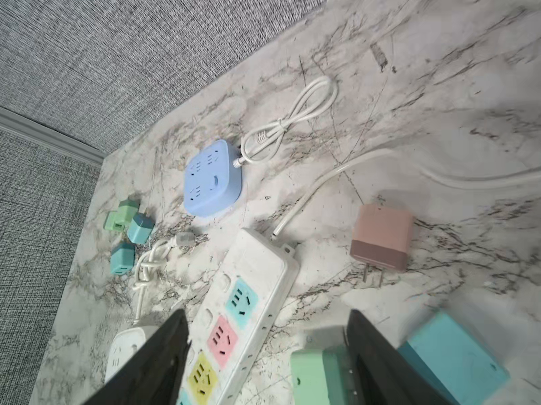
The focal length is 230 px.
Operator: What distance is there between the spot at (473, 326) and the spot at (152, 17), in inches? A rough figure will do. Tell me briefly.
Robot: Around 21 in.
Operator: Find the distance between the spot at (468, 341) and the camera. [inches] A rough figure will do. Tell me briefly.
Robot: Roughly 6 in from the viewpoint.
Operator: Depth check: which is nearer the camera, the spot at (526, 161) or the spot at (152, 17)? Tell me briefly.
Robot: The spot at (526, 161) is closer to the camera.
